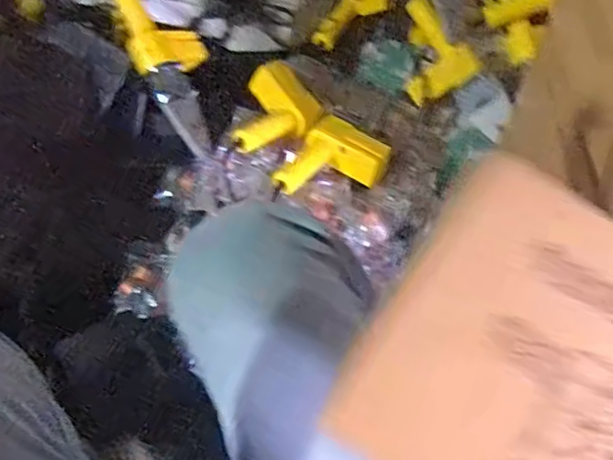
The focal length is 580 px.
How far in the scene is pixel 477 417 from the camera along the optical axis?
0.217 meters

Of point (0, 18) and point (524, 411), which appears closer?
point (524, 411)

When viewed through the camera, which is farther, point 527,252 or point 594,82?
point 594,82

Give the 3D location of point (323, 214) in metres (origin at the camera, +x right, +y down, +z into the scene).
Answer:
(0.023, -0.021, 0.770)

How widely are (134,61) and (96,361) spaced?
41.4 centimetres

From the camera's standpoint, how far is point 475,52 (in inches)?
34.86

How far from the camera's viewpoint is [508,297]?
0.206 metres

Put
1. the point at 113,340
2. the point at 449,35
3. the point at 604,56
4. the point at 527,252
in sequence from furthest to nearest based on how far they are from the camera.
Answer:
the point at 449,35
the point at 113,340
the point at 604,56
the point at 527,252

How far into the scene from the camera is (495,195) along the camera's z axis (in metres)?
0.204

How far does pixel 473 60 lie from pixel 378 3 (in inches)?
7.44

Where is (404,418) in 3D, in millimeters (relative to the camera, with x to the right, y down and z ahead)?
(37, 71, 219)

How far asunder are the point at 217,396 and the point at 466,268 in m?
0.214

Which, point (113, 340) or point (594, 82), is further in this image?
point (113, 340)

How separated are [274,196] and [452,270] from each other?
0.560 meters

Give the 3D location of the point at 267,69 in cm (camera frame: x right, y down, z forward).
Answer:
(-5.5, -22.9, 83.8)

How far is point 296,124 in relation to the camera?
0.838 m

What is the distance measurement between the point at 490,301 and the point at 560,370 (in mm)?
38

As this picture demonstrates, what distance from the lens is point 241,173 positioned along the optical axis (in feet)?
2.705

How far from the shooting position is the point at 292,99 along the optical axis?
2.724 feet

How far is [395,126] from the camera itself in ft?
2.867

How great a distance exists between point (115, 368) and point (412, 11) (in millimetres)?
663

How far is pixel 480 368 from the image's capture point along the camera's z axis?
0.213 metres

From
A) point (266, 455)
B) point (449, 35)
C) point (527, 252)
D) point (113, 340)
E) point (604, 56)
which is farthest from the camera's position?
point (449, 35)
